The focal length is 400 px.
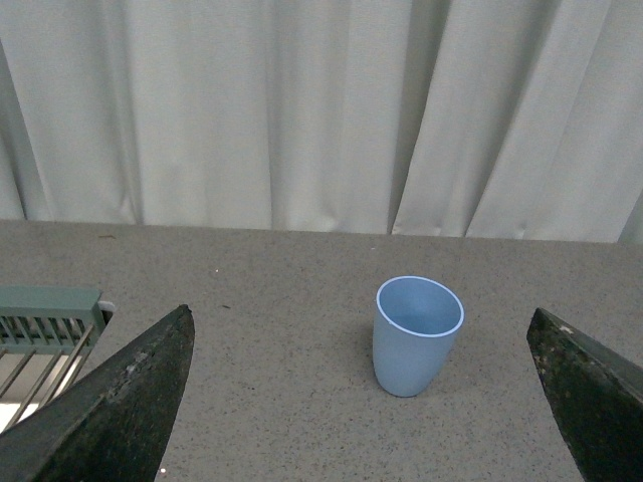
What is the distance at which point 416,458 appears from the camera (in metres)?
0.354

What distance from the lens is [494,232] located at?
26.26 inches

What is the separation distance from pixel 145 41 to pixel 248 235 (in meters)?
0.296

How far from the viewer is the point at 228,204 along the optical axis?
0.626 m

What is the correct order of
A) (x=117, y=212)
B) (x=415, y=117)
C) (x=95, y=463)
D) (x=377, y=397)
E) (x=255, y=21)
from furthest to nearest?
1. (x=117, y=212)
2. (x=415, y=117)
3. (x=255, y=21)
4. (x=377, y=397)
5. (x=95, y=463)

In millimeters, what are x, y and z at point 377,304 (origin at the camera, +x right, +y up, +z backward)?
(51, -52, -361)

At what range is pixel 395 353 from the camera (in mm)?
358

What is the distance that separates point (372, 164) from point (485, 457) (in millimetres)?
397

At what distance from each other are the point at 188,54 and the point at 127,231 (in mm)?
287

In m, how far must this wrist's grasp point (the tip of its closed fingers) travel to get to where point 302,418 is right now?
0.311

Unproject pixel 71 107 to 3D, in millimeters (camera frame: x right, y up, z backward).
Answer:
(-339, 190, -541)

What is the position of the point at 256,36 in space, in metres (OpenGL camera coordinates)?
(-0.079, 0.261, -0.494)

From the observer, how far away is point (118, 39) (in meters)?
0.502

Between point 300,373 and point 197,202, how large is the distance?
33.4 cm

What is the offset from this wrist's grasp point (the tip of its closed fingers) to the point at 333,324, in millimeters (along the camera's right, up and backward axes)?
(6, -72, -382)

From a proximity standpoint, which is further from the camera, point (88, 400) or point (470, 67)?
point (470, 67)

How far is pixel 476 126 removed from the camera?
57.2 centimetres

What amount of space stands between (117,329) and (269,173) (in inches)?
11.72

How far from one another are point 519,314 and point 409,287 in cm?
21.8

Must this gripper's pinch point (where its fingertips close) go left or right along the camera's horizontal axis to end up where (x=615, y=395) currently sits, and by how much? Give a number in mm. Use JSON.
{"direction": "right", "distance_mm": 45}

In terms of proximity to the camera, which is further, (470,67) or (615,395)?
(470,67)

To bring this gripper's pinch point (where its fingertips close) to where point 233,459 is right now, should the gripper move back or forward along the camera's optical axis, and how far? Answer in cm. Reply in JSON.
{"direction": "forward", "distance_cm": 24.1}

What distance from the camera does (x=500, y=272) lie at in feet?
1.957

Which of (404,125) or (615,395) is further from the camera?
(404,125)

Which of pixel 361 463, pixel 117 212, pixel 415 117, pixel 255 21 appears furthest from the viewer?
pixel 117 212

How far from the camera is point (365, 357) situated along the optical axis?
0.444 m

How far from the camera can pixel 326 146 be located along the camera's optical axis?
579 millimetres
